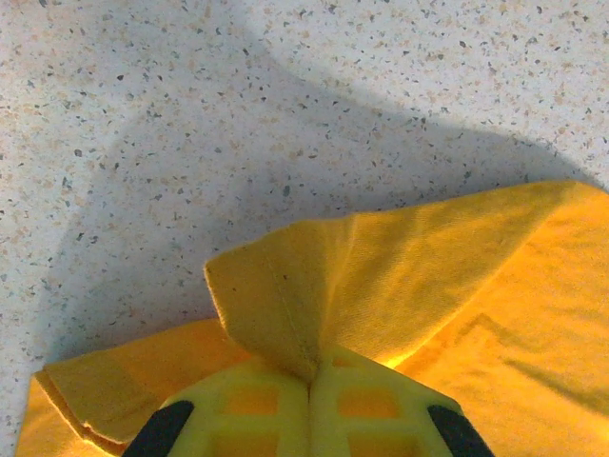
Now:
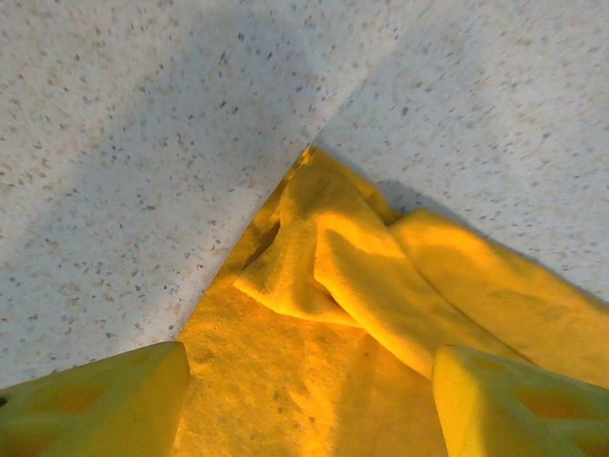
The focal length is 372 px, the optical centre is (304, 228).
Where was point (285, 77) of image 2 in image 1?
[140, 187]
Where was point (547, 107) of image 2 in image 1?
[469, 137]
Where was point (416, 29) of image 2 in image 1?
[288, 79]
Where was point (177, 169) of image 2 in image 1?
[53, 315]
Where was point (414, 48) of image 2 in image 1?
[288, 106]
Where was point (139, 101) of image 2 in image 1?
out of view
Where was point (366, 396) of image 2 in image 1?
out of view
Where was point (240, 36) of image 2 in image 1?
[77, 152]
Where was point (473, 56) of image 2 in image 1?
[367, 96]
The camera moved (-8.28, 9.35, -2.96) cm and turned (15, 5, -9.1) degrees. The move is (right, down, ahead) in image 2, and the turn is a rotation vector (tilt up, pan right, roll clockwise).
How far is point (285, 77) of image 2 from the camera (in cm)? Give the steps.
Same point in image 1: (140, 187)
Lens distortion: small
With the camera's turn undone = (140, 187) rotated by (-15, -5, 9.1) degrees = (101, 256)
Parallax in x = 101 − 285 = -184 px
Pixels from centre = 101 − 304 = -203 px
Depth = (focal length × move right − pixels from centre × move ahead) / parallax = (372 × (-8.28) − (-203) × (-2.96)) / (-184) = (-3080.16 − 600.88) / (-184) = -3681.04 / (-184) = 20.0 cm
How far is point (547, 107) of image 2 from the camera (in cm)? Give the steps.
Same point in image 1: (469, 137)
Lens distortion: small
With the camera's turn undone = (469, 137) rotated by (-15, -5, 9.1) degrees = (433, 260)
Parallax in y = 260 − 107 = 153 px
Pixels from centre = 260 − 228 = 32 px
Depth = (focal length × move down − pixels from centre × move ahead) / parallax = (372 × 9.35 − 32 × (-2.96)) / 153 = (3478.2 − (-94.72)) / 153 = 3572.92 / 153 = 23.4 cm
